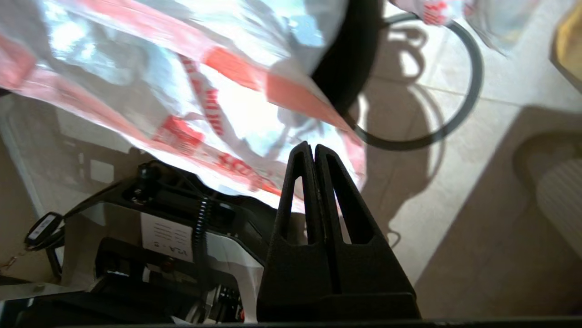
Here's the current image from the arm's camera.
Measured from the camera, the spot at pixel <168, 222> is 47.7 centimeters away.
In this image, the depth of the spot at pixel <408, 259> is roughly 76.1 centimeters.
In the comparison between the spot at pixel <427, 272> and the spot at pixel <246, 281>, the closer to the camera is the spot at pixel <246, 281>.
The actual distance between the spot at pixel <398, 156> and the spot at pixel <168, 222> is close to 46.2 centimeters.
